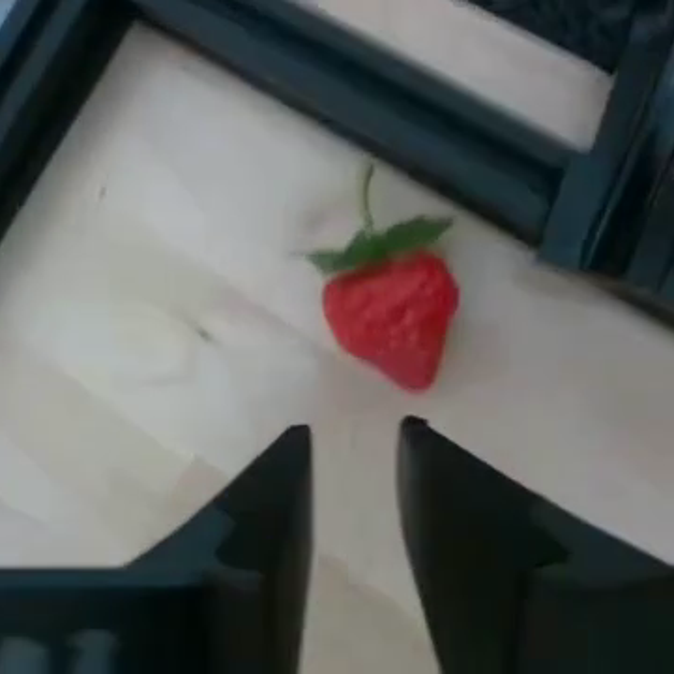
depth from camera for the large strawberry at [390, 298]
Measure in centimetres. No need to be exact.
14

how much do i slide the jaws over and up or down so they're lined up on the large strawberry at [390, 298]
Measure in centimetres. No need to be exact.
right by 1 and up by 2

